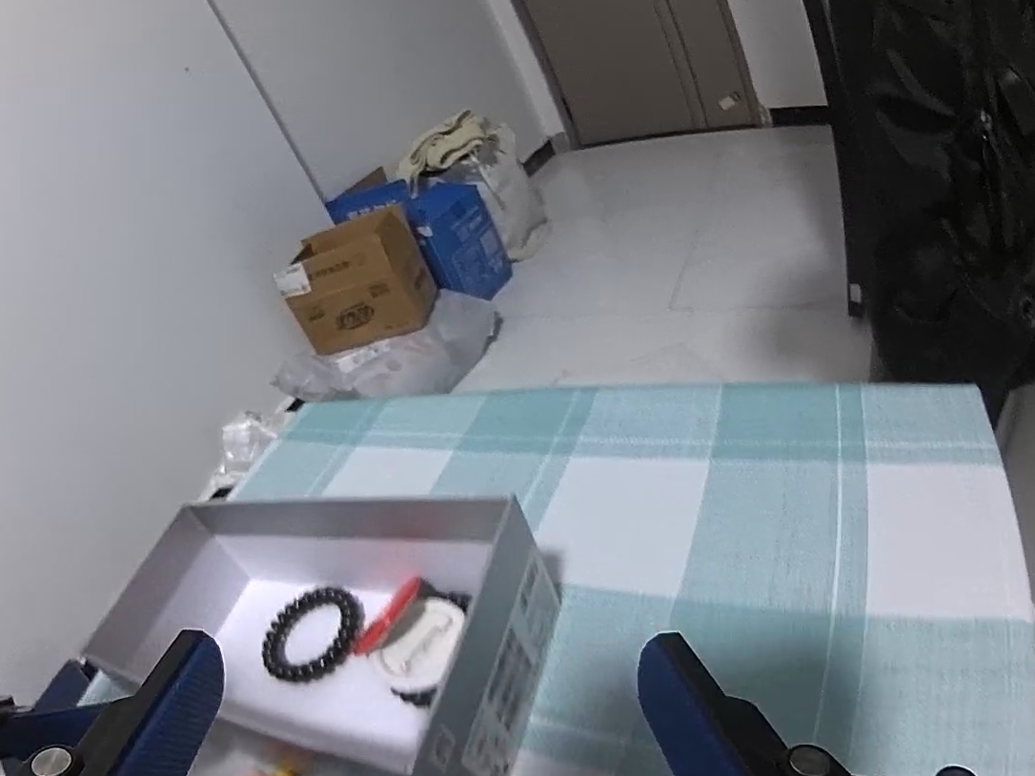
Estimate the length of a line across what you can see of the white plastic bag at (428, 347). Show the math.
Real size ≈ 44.0 cm
Edges: (307, 401), (496, 318)
Size in the image = √((496 − 307)² + (401 − 318)²) = 206 px
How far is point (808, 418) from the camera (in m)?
0.233
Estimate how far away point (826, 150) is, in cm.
139.6
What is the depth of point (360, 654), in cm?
22.8
